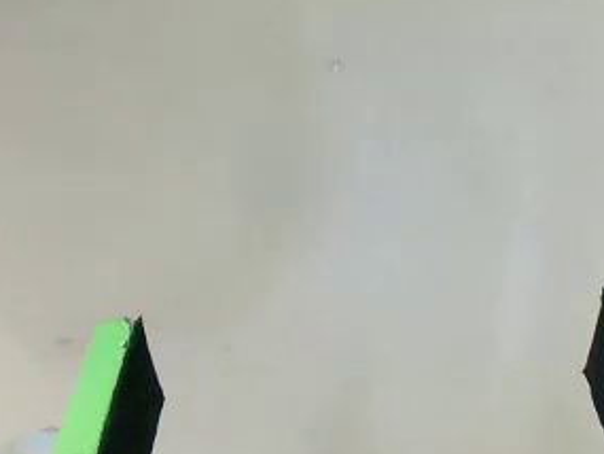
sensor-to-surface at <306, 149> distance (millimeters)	394
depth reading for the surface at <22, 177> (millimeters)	436
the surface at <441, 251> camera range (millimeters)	365
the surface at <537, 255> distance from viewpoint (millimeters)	353
